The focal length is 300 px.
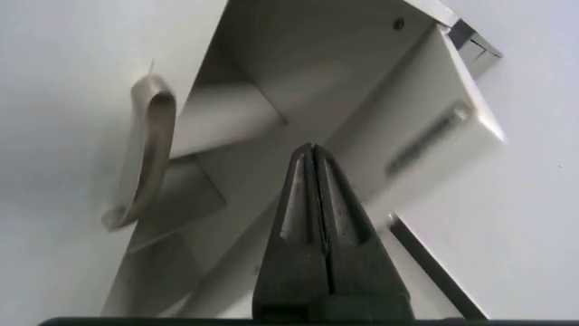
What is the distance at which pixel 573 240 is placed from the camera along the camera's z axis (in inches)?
28.78

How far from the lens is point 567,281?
0.737 m

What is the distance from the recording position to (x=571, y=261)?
0.732 metres
